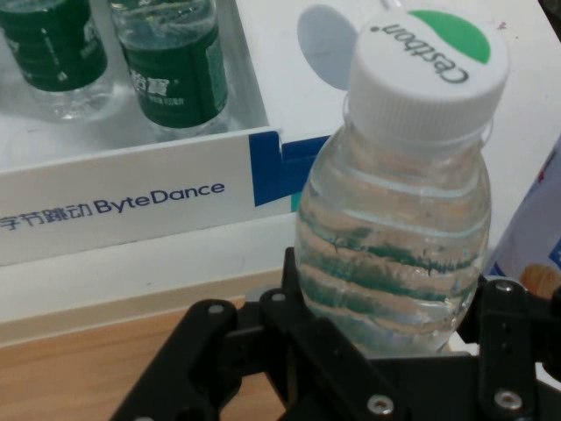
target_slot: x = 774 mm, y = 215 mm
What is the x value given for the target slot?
The x value given for the target slot is 774 mm.

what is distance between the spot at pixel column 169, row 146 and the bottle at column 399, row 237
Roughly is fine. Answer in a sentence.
I'd say 7 inches.

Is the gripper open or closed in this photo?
The gripper is partly open, with its fingers around a bottle.

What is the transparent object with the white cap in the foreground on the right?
A plastic water bottle

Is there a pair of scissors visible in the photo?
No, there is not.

